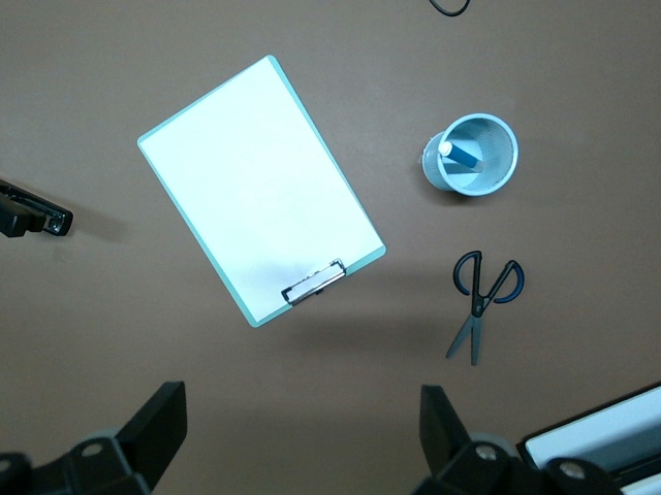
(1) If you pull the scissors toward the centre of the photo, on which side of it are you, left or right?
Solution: left
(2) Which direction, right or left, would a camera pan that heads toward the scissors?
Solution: right
